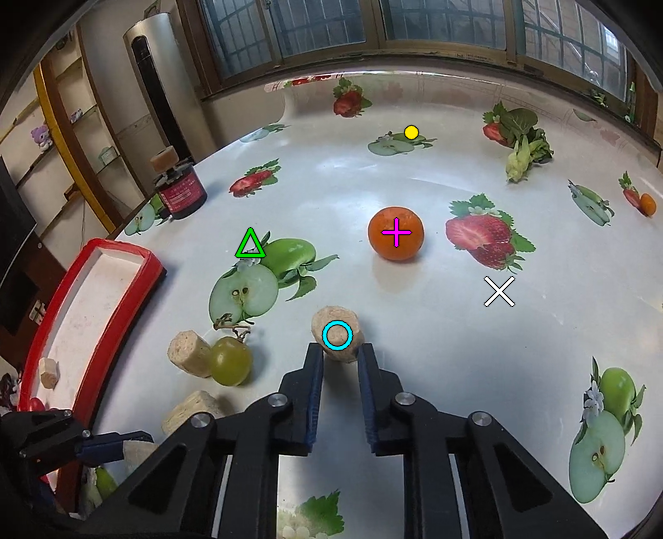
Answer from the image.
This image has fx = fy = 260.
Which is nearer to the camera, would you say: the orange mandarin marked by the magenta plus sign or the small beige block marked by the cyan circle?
The small beige block

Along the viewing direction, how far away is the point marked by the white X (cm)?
About 14.0 centimetres

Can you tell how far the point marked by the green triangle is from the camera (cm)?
About 21.3 centimetres

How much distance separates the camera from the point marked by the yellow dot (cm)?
About 31.6 centimetres

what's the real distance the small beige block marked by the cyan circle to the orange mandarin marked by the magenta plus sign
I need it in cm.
About 7.4 centimetres

